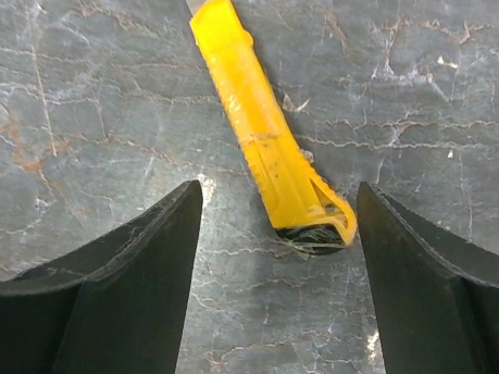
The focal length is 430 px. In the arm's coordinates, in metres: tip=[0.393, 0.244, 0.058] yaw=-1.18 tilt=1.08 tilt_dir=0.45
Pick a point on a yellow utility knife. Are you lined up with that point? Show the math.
Yellow utility knife: pixel (310, 215)
Spot straight below the gripper: (288, 197)
Error right in the image ≈ 0.009 m
Error up in the image ≈ -0.008 m
Image right, in the arm's axes = (cos(yaw), sin(yaw)) = (cos(-1.18), sin(-1.18)) = (0.381, -0.925)
Image up, in the arm's axes = (-sin(yaw), cos(yaw)) = (0.925, 0.381)
Move = error right * image right + error up * image up = 0.009 * (0.381, -0.925) + (-0.008) * (0.925, 0.381) = (-0.004, -0.011) m
New position = tip + move = (0.393, 0.244) + (-0.004, -0.011) = (0.389, 0.233) m
Distance to move = sqrt((-0.004)^2 + (-0.011)^2) = 0.012 m
Lined up (within 0.02 m)? 0.012 < 0.02, so yes
